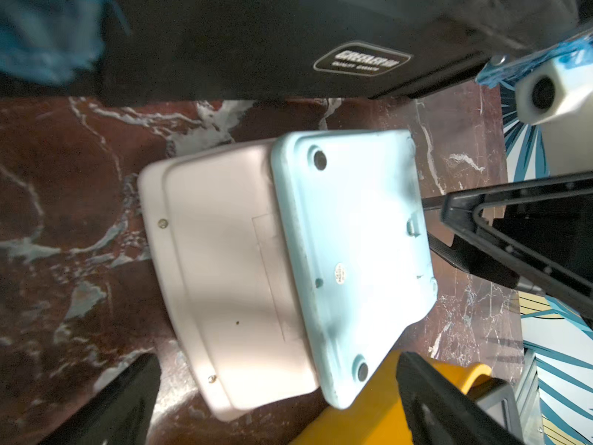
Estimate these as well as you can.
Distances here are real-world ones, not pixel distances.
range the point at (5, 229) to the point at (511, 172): 27.7in
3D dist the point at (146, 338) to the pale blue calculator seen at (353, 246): 4.0in
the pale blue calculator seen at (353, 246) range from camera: 4.8in
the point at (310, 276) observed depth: 4.1in
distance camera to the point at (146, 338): 4.1in
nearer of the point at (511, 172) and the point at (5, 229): the point at (5, 229)
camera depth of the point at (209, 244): 4.1in
